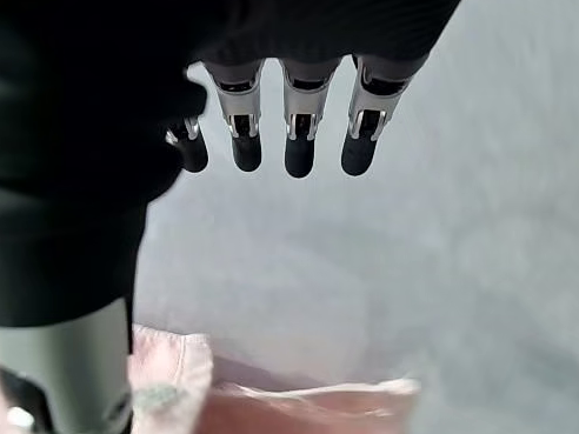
The surface at [374, 364] is at a depth of 30.7cm.
The surface at [497, 388] has a depth from the camera of 34.1cm.
The distance of the surface at [497, 388] from the surface at [478, 402] is about 2.3cm.
The direct distance between the surface at [430, 292] and the surface at [516, 264] works out to 9.1cm.
distance from the surface at [374, 364] to the surface at [528, 84] is roughly 27.9cm
Of the surface at [271, 304] and the surface at [516, 264], the one sitting further away is the surface at [516, 264].
